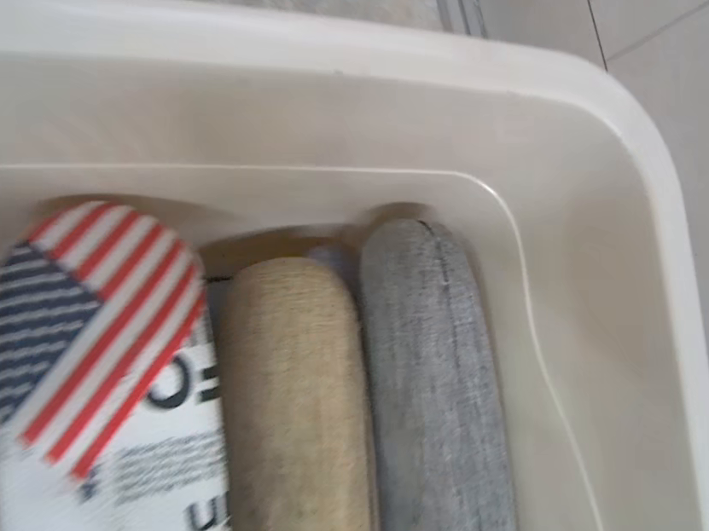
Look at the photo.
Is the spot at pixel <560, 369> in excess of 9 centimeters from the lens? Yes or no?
Yes
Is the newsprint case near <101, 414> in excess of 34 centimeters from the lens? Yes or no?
No
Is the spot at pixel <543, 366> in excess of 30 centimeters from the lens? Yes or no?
No
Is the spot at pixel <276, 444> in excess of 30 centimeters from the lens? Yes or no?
No
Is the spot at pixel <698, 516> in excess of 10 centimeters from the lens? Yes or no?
Yes
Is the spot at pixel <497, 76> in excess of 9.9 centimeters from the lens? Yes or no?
Yes
